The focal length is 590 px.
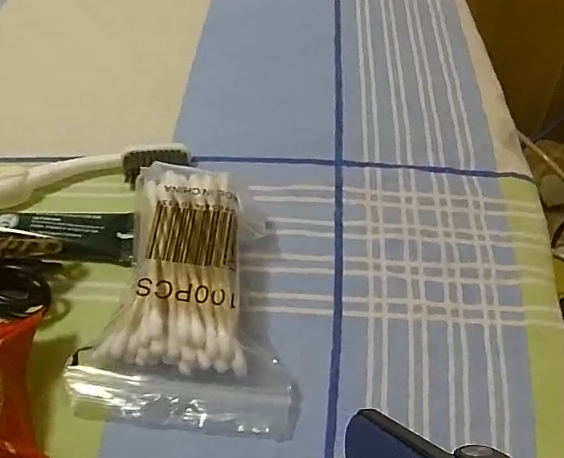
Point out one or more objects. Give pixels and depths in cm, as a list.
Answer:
- small dark green tube (66, 229): 23.1 cm

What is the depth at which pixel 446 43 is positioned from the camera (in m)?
0.323

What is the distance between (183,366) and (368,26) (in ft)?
0.746

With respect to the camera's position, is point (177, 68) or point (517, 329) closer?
point (517, 329)

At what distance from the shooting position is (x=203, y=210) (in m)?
0.210

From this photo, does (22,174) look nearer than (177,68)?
Yes

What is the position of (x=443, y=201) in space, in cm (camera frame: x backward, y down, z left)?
(-25.5, -1.2, -7.1)

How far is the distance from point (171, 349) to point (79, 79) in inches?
7.10

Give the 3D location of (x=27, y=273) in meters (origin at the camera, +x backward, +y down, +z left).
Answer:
(-0.211, 0.016, 0.095)

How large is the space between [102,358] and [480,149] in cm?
19.4

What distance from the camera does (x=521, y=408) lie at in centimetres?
19.9

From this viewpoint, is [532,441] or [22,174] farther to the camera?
[22,174]

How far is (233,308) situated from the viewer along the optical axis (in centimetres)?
19.5

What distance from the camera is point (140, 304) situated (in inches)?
7.62

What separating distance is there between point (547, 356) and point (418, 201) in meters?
0.085

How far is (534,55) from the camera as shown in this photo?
74.0 centimetres

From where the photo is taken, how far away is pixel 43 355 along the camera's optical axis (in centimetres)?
20.7

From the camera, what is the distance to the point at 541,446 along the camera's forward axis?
0.622 feet
